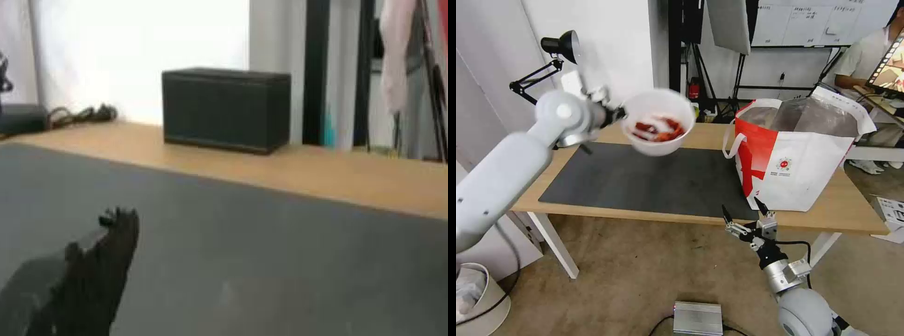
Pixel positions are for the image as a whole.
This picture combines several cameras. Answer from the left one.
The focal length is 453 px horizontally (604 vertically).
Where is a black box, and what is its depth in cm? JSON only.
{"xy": [226, 110], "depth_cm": 76.3}
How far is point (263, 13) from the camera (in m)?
0.894
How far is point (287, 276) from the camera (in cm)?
40.4
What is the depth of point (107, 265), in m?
0.109
